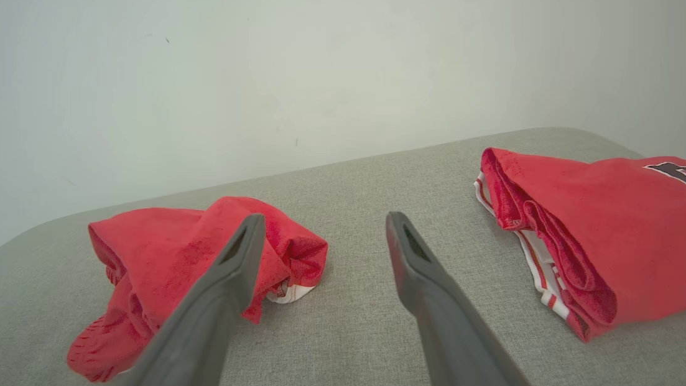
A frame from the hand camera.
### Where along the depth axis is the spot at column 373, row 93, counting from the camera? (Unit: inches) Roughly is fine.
About 24 inches

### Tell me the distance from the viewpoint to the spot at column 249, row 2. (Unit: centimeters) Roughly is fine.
About 54 centimeters

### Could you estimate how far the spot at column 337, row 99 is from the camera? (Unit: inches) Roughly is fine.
About 24 inches

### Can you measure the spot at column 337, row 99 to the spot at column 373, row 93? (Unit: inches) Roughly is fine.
About 3 inches

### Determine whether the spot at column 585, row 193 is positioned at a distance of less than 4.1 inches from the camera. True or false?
False

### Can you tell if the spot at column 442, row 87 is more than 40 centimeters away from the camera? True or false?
True

